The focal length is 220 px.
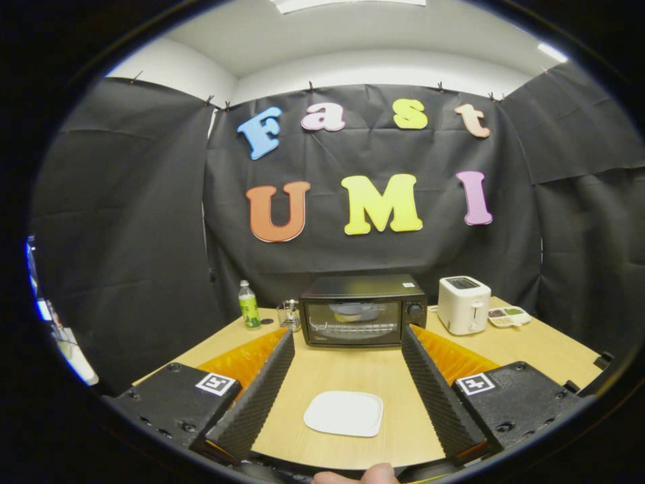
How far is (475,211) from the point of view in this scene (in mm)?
831

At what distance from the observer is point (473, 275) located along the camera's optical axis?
84.0 centimetres

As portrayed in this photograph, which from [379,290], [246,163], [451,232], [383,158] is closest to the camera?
[379,290]

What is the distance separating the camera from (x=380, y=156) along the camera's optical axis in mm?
967

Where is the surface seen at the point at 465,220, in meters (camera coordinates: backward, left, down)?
(-0.841, -0.644, -0.122)

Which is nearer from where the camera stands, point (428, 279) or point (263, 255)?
point (428, 279)

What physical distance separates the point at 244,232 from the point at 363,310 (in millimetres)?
762

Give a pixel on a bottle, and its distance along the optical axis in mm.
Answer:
(248, 306), 716 mm

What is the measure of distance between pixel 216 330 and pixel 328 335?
767 millimetres

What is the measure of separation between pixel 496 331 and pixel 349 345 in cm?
46.3

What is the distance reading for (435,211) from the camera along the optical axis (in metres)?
0.889

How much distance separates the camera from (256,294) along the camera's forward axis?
1.028m

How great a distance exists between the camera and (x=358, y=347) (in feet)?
1.831

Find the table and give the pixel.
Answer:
[539, 349]

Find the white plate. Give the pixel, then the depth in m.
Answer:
[345,413], 0.288 m

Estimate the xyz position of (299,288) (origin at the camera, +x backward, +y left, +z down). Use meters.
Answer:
(-0.977, 0.105, 0.238)

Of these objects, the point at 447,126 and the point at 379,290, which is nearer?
the point at 379,290

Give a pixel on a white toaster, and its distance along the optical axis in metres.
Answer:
[463,304], 0.495 metres

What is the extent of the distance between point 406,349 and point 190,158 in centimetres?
126.2

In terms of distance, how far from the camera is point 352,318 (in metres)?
0.538

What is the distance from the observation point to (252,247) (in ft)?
3.376
